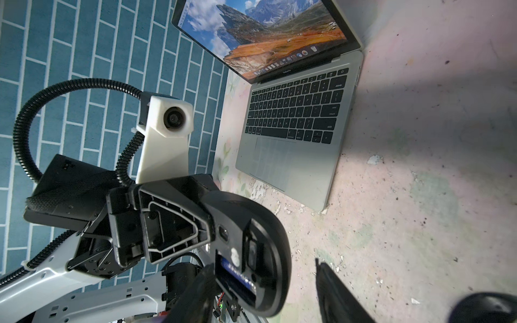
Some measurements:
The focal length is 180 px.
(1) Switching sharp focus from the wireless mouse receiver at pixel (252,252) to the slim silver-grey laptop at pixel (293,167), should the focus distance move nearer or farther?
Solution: Farther
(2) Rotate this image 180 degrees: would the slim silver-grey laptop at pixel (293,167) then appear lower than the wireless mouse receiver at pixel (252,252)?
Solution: Yes
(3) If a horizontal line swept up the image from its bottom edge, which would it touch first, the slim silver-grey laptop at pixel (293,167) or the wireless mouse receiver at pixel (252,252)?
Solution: The wireless mouse receiver
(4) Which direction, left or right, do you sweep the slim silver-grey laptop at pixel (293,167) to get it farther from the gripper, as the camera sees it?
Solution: Right
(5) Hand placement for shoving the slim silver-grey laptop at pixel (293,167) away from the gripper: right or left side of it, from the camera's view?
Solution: Left
